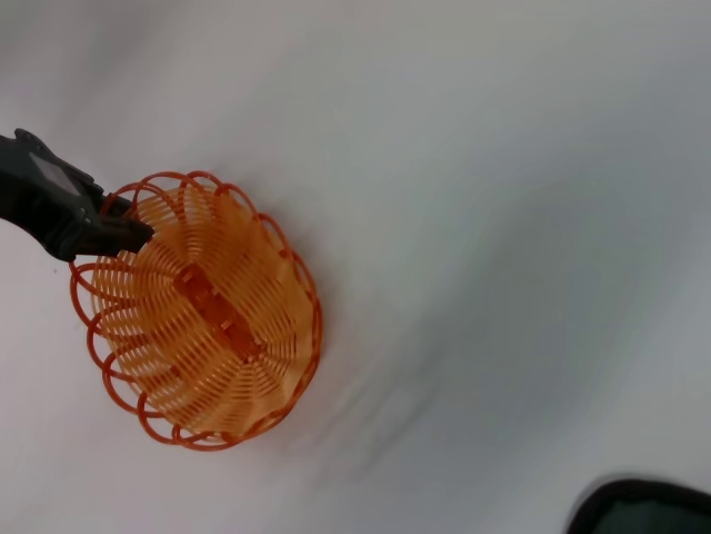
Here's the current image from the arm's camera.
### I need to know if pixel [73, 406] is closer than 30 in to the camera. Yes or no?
Yes.

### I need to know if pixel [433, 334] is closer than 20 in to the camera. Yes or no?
Yes.

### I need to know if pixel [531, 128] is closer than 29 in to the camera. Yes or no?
Yes.

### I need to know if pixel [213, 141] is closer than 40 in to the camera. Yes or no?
Yes.

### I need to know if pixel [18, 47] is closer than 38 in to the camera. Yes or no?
Yes.

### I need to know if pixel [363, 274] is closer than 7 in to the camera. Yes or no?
No.

